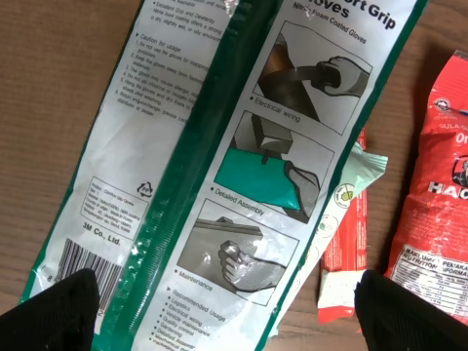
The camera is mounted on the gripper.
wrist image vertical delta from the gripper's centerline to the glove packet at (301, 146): Up by 2 cm.
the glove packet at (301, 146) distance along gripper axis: 7 cm.
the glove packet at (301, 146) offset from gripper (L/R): Right by 4 cm.
